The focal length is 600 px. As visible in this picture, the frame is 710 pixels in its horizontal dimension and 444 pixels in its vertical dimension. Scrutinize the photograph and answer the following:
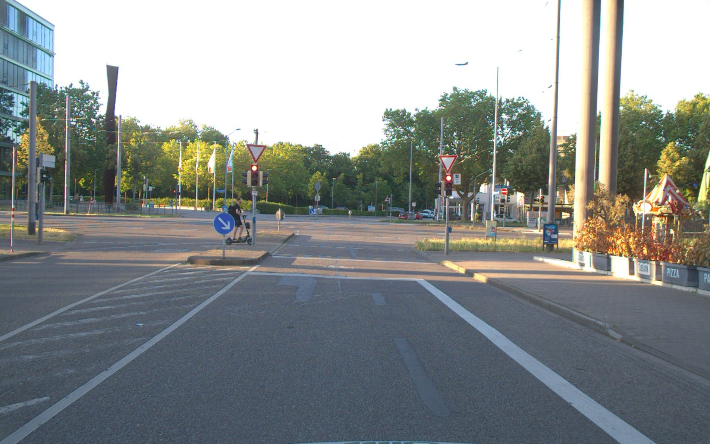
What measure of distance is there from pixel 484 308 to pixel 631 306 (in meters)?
2.40

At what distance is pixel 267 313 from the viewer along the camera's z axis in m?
9.47

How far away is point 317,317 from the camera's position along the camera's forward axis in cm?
917

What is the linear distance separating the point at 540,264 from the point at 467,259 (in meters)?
2.79

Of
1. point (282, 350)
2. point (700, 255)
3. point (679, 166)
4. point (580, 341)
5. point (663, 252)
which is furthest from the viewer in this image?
point (679, 166)

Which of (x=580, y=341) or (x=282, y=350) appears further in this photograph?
(x=580, y=341)

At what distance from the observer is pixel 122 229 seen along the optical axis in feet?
112

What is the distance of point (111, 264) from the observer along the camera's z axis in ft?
56.5

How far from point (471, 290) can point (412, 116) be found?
66368 mm

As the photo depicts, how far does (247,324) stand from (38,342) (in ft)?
8.41

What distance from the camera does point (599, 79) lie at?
19587mm

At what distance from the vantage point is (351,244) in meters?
28.1

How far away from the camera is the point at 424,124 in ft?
251

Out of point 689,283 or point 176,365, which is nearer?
point 176,365

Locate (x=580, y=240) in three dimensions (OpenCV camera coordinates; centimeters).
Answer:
(670, 53, 1787)

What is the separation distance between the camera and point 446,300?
11270 mm

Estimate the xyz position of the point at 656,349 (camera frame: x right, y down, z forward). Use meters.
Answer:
(3.62, 1.45, 7.20)

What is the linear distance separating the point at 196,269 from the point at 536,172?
58713 mm

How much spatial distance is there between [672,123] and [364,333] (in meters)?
81.0

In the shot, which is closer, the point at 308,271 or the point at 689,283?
the point at 689,283

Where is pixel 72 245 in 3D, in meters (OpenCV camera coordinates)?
(-11.72, 0.92, 25.10)

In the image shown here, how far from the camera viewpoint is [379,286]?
13.2m

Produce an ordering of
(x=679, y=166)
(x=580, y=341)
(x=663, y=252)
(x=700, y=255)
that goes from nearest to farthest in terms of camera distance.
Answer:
1. (x=580, y=341)
2. (x=700, y=255)
3. (x=663, y=252)
4. (x=679, y=166)
